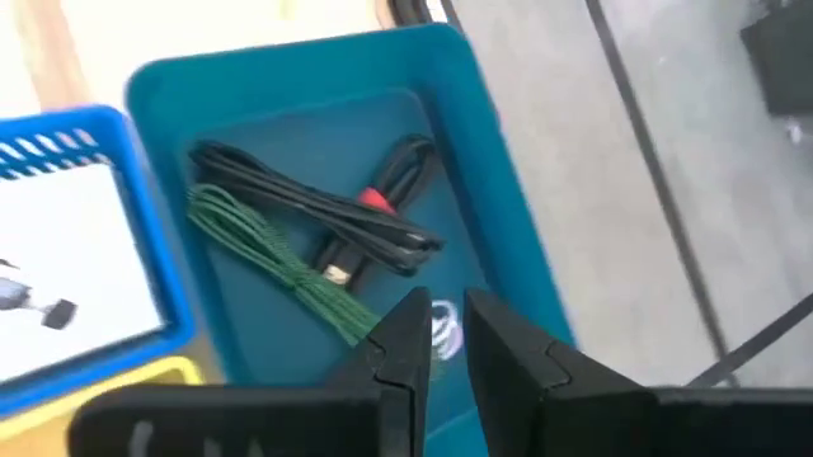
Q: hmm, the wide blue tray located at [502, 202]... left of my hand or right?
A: right
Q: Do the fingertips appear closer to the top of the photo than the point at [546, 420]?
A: yes
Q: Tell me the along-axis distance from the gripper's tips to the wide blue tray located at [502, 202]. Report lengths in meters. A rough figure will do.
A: about 0.16 m
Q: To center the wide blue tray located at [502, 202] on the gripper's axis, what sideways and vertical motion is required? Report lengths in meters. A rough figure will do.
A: right: 0.05 m; down: 0.02 m
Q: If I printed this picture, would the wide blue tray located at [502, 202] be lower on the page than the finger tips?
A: no
